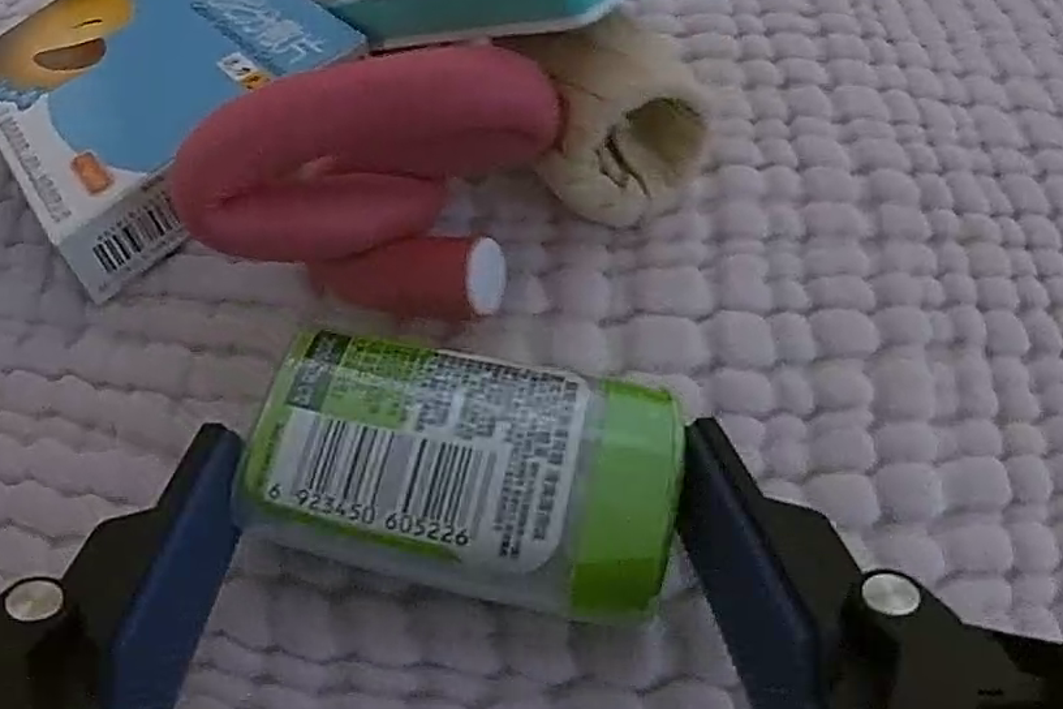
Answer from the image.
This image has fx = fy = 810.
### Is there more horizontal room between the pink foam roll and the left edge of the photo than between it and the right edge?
no

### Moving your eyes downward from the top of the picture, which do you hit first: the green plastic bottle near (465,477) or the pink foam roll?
the pink foam roll

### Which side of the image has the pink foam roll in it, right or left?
left

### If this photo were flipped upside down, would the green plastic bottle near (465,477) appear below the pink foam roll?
no

